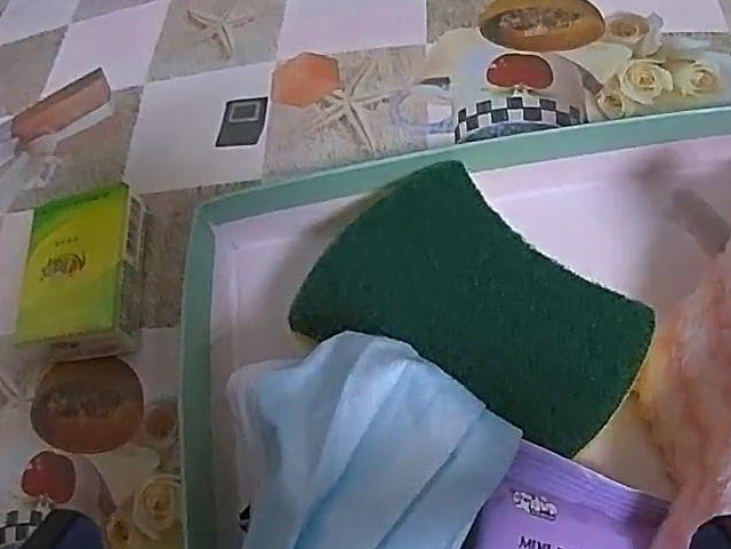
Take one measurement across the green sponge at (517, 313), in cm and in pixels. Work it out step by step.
True span ≈ 9.8 cm
Opposite edges: (341, 231), (637, 369)
Apparent span = sqrt((637 - 341)^2 + (369 - 231)^2) = 327 px
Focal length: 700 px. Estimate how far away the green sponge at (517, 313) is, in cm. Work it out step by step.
Distance = focal length * true span / apparent span = 700 * 9.8 / 327 = 21.0 cm
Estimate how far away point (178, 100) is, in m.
0.298
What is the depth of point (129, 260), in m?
0.253
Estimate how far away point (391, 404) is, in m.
0.159
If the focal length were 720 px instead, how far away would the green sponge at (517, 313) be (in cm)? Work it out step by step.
Distance = focal length * true span / apparent span = 720 * 9.8 / 327 = 21.6 cm
